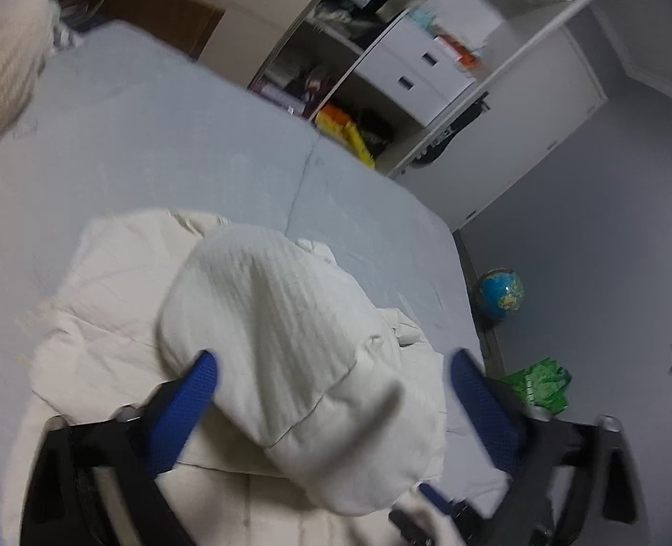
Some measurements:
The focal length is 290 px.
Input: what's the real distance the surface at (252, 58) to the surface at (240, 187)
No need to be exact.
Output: 104 cm.
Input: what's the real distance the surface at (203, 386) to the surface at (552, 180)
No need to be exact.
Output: 251 cm.
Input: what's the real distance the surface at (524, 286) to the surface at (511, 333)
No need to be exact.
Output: 34 cm.
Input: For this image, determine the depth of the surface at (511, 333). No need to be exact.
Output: 166 cm.
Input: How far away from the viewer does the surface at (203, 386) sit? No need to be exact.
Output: 9 cm.
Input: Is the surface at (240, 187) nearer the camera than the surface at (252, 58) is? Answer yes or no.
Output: Yes.
